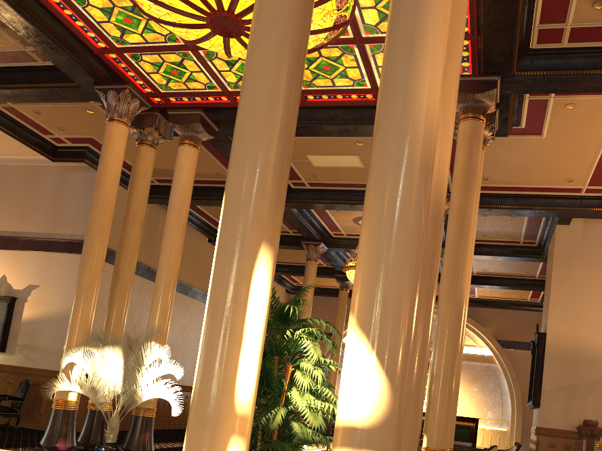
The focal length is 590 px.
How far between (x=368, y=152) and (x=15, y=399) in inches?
345

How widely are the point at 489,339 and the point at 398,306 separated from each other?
21.8 meters

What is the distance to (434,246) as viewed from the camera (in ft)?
12.6

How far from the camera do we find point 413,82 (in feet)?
10.6

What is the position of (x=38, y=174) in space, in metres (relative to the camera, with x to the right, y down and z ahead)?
(-6.23, -1.14, 14.98)

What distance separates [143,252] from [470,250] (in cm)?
1030

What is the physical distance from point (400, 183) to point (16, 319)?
13.1 meters

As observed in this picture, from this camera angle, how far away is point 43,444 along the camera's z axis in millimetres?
8548

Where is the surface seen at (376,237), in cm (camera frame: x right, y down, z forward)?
(39, 6, 303)

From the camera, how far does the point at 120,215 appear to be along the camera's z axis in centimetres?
1496

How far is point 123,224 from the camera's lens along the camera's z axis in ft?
34.2

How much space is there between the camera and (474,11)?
7460mm

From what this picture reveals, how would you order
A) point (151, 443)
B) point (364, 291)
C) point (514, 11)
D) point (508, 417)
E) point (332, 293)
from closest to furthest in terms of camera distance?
point (364, 291), point (514, 11), point (151, 443), point (508, 417), point (332, 293)

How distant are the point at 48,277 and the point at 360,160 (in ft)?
25.0

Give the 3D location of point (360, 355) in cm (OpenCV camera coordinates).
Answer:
(30, 64, 285)

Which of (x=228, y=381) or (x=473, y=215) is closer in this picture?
(x=228, y=381)

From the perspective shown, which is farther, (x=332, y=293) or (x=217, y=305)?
(x=332, y=293)

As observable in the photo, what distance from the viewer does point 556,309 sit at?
12.6 meters

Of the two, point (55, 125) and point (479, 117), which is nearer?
point (479, 117)

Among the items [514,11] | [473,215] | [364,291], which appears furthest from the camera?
[473,215]

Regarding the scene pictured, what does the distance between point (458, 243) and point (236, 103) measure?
4.88 m

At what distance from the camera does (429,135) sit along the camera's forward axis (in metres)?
3.20

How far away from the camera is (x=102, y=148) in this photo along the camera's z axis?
996 centimetres
